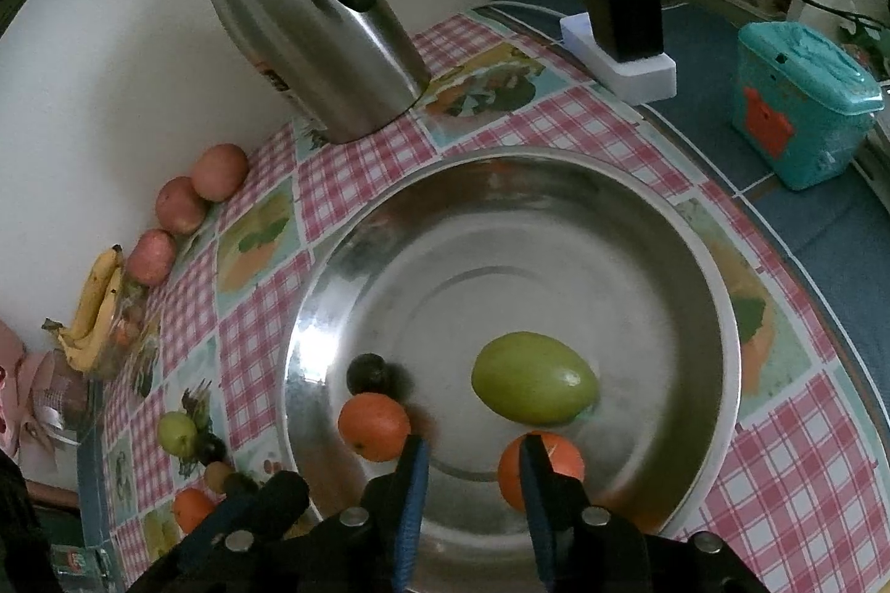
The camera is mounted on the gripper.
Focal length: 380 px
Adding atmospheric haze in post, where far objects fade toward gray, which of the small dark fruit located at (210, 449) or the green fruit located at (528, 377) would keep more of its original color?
the green fruit

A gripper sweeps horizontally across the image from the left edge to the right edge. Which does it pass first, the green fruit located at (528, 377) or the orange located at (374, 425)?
the orange

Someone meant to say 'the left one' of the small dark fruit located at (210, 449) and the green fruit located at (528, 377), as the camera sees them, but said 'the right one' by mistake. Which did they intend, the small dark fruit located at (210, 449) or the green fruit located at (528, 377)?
the small dark fruit

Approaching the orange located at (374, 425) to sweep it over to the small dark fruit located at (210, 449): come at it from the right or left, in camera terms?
right

